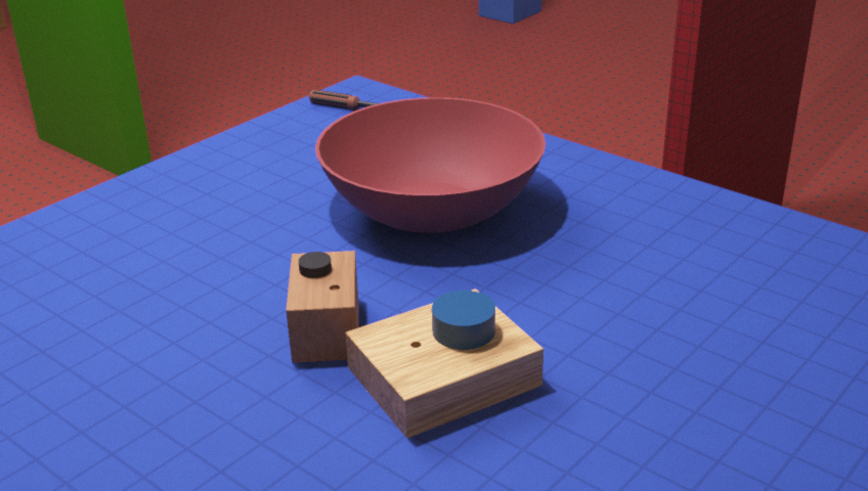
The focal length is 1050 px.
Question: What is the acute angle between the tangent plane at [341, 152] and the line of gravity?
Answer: 28°

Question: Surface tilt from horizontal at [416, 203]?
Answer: 70°

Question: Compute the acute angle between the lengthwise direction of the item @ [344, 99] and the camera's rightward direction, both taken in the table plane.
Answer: 23°

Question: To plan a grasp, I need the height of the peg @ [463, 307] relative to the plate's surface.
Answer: 1.8 centimetres

